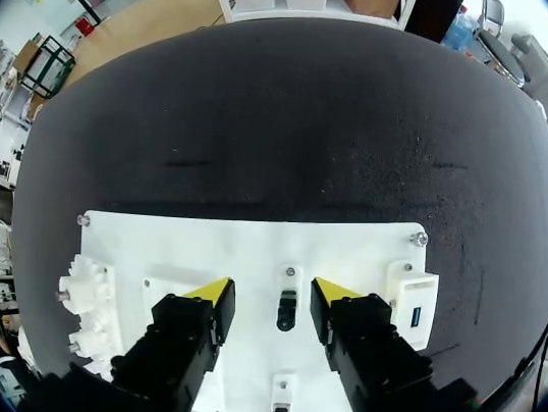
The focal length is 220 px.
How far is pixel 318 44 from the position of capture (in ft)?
0.53

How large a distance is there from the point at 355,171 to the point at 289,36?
0.15 metres

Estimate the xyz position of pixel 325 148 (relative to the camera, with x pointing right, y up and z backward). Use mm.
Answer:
(36, 41, -145)

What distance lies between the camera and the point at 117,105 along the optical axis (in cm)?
17.7

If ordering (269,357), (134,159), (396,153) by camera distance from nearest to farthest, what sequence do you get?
1. (269,357)
2. (396,153)
3. (134,159)

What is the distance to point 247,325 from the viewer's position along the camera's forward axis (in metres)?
0.12

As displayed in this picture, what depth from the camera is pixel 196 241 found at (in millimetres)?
135

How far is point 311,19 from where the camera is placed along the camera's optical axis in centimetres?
16.9

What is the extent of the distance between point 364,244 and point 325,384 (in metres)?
0.11

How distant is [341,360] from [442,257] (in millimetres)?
126

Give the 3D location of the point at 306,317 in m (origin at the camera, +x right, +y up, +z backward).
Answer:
(0.019, -0.070, -0.121)

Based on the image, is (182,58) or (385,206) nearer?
(385,206)

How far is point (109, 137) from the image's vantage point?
0.17m

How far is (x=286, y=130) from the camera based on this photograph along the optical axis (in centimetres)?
15.0

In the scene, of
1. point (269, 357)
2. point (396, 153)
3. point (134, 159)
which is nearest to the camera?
point (269, 357)

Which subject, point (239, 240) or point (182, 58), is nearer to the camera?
point (239, 240)

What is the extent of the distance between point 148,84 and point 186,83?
5.5 cm

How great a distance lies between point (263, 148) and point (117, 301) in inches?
6.86

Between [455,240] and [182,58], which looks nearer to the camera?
[455,240]

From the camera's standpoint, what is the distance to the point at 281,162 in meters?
0.15

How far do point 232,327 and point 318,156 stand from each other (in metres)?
0.13

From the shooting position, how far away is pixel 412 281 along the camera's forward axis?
0.326 ft

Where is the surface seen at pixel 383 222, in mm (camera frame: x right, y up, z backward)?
(75, -12, -134)
